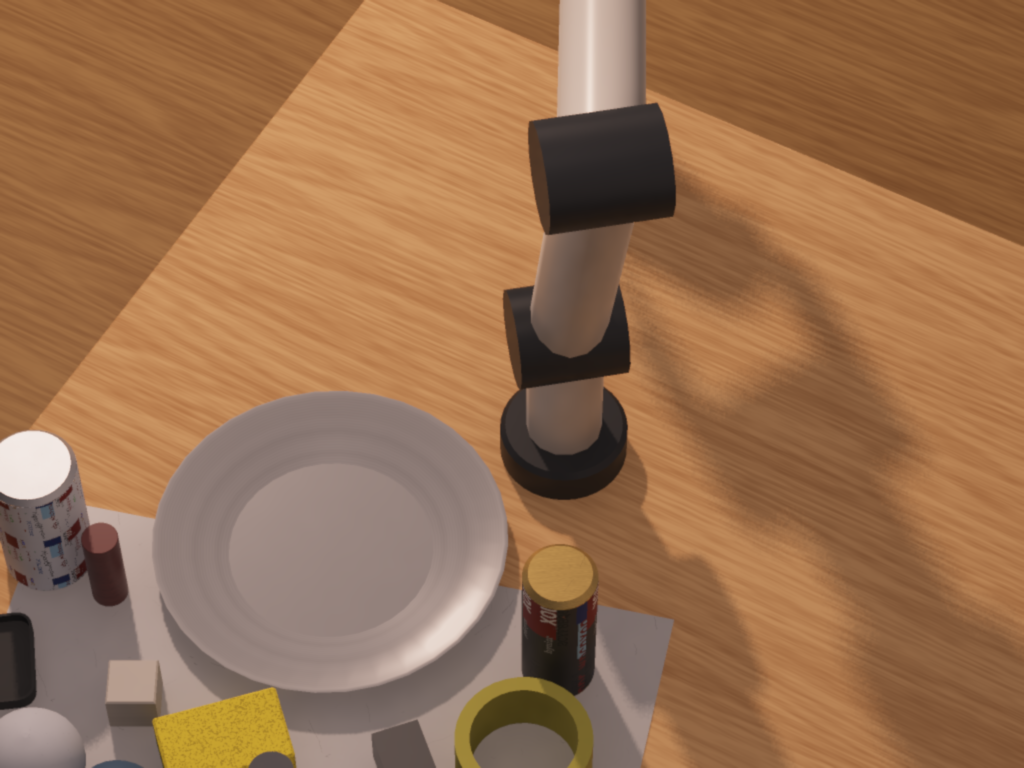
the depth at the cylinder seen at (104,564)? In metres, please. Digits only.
2.22

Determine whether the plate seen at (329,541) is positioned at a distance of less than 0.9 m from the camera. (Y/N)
N

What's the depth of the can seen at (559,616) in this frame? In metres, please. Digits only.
2.12

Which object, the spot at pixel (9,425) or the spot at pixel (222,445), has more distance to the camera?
spot at pixel (9,425)

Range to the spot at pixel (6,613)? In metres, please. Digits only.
2.25

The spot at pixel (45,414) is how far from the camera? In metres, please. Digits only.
2.36

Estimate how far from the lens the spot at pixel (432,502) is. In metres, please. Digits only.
2.31

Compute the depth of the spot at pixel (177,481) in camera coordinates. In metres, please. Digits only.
2.30

